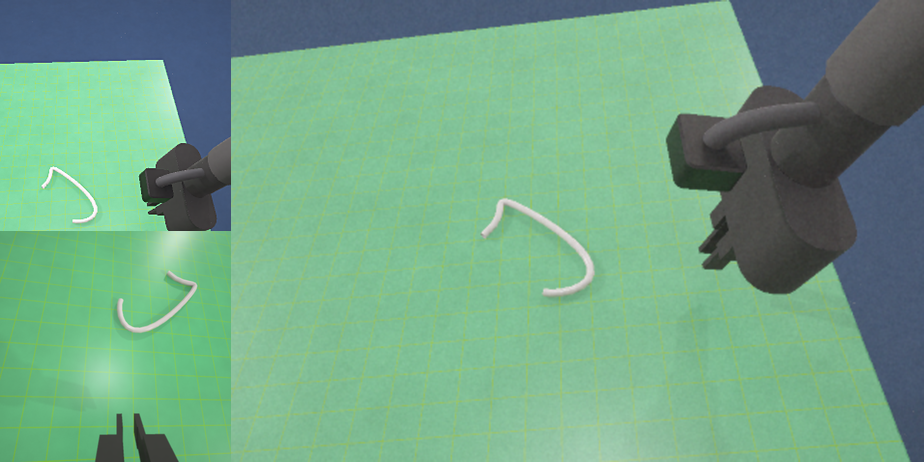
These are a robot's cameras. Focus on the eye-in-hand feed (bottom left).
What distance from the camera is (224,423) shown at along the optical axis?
0.173 m

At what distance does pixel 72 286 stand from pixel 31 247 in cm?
8.4

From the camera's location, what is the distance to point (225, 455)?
162mm

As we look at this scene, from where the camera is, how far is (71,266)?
8.15 inches

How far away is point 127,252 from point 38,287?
5.75 inches

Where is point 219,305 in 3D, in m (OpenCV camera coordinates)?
(0.163, -0.064, 0.229)

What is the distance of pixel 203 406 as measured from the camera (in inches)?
6.89

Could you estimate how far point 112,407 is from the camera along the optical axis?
159 mm

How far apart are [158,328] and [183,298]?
0.229 ft

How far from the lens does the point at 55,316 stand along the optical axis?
18.0 centimetres

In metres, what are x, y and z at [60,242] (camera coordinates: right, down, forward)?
(-0.080, -0.153, 0.218)

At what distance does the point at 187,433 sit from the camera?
0.163 meters

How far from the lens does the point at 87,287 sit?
200 mm

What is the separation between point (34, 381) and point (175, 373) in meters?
0.160

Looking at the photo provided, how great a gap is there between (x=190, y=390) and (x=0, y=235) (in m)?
0.326

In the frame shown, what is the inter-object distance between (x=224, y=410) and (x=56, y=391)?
0.648 ft

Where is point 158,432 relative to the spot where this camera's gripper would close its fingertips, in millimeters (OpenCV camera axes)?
(35, 23, 25)

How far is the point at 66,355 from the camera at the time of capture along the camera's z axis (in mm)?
168

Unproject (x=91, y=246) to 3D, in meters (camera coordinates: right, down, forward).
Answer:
(-0.037, -0.152, 0.224)

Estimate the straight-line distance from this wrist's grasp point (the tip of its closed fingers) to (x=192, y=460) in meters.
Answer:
0.090
